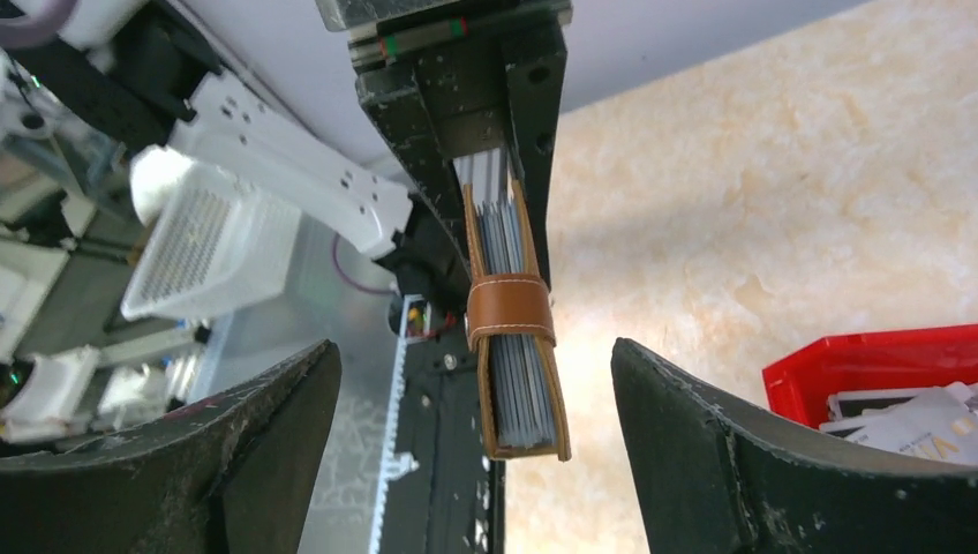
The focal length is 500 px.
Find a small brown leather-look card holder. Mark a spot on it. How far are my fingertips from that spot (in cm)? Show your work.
Where the fingertips would meet: at (475, 349), depth ≈ 14.9 cm
Small brown leather-look card holder: at (511, 320), depth ≈ 17.0 cm
Forward = object depth - fingertip depth = 17.0 - 14.9 = 2.1 cm
Right of the fingertips ≈ 1.1 cm
Down from the fingertips ≈ -0.7 cm
Total distance = √(forward² + right² + down²) = √(2.1² + 1.1² + (-0.7)²) = 2.5 cm
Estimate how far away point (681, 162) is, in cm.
55.0
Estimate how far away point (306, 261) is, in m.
0.773
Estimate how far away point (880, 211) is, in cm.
42.6
